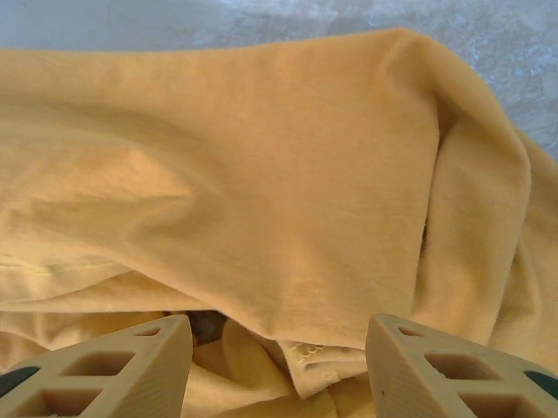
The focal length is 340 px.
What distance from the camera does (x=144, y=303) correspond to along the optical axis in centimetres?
13.9

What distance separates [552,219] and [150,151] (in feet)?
0.575

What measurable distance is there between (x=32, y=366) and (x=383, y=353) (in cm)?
7.4

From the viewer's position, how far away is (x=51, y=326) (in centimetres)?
15.2

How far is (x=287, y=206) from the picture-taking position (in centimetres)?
14.3

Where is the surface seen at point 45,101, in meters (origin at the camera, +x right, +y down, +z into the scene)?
(-0.100, -0.046, 0.147)

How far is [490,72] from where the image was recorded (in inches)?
6.50

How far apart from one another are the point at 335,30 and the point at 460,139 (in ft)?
0.316

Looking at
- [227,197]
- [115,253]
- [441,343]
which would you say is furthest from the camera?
[227,197]

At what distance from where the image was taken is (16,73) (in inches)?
5.71

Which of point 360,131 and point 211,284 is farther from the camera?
point 360,131

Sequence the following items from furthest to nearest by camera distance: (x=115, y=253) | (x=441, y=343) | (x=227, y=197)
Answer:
1. (x=227, y=197)
2. (x=115, y=253)
3. (x=441, y=343)

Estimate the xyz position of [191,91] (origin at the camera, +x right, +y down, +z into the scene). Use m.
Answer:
(-0.038, -0.051, 0.151)

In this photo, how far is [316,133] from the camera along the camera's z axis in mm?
150

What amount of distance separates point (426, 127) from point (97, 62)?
14.4cm

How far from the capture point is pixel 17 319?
0.498 feet

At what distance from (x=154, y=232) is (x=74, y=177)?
3.9 centimetres

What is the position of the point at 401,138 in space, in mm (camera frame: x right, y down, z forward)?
(53, -29, 145)

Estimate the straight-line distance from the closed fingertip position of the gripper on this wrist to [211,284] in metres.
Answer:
0.041

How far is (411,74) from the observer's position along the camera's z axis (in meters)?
0.144

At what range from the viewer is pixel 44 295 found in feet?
0.440

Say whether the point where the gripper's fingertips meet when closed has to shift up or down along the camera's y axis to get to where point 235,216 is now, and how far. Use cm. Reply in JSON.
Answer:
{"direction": "up", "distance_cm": 3.0}

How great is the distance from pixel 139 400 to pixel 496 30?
20.5 centimetres

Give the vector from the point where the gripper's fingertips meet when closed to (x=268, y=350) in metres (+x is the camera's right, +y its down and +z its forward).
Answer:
(-0.005, 0.033, 0.066)

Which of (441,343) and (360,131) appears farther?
(360,131)

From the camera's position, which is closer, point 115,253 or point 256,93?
point 115,253

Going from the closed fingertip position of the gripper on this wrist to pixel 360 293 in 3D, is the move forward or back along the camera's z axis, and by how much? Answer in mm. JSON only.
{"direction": "forward", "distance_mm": 34}
